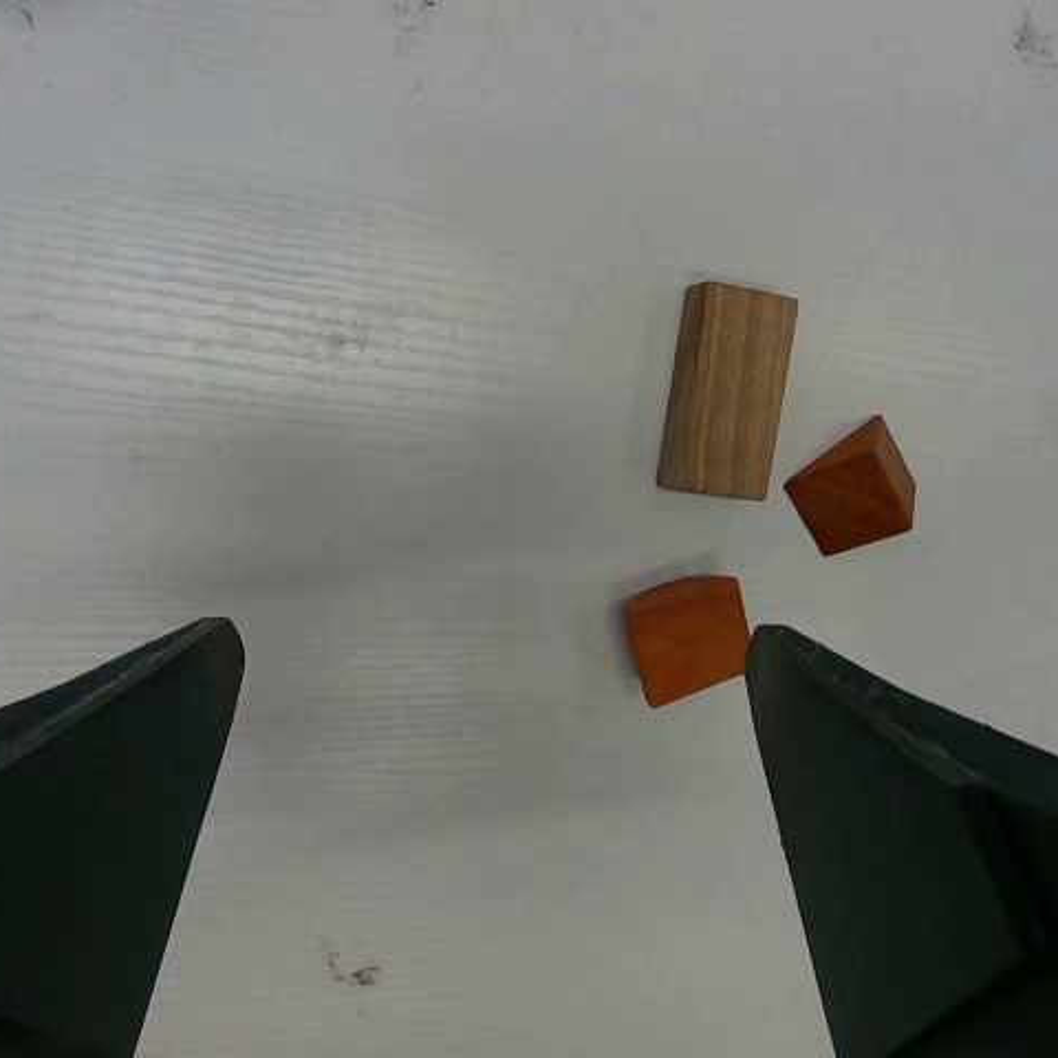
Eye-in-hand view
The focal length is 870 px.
If someone accidentally deleted half the image and the orange-brown block @ (688, 627) survived, which half went, right or left?
Left.
Suppose the image is mirrored top-to-bottom; is the dark brown block @ (737, 329) then positioned higher in it than the orange-brown block @ (688, 627)?
No.
If the camera were level and pointing due south, would the orange-brown block @ (688, 627) be toward the west or east?
West.
